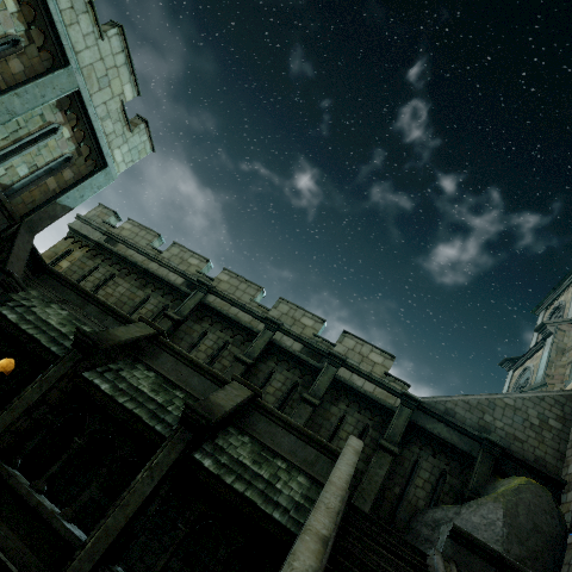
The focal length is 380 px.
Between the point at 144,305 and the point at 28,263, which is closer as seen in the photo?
the point at 28,263

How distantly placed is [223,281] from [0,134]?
29.7 feet

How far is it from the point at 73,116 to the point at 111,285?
7.21 m

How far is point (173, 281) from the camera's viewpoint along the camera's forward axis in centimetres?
1652

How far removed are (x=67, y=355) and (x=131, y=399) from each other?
1.92 meters

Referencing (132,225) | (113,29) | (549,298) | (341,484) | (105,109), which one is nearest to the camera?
(341,484)

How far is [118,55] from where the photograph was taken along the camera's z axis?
11.9 metres

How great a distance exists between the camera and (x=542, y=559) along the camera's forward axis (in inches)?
369

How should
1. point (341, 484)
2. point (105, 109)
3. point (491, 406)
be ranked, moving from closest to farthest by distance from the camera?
point (341, 484)
point (105, 109)
point (491, 406)

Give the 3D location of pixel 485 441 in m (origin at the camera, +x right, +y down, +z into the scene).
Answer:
(6.43, 5.08, 12.45)

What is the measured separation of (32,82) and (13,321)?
6.31 m

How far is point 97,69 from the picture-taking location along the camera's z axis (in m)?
11.5

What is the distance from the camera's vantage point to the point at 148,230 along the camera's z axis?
1847 cm

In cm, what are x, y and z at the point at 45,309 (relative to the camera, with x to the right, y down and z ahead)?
(-713, 71, 1090)

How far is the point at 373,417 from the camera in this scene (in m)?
13.3

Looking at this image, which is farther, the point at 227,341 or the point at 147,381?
the point at 227,341

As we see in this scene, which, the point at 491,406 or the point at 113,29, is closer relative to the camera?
the point at 113,29

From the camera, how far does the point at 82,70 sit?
438 inches

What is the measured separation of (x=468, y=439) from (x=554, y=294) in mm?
19106

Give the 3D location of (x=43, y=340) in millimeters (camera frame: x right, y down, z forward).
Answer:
(-6295, 1419, 9480)

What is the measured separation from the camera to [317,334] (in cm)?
1527

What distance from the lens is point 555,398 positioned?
14.1m

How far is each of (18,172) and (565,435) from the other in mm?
19340
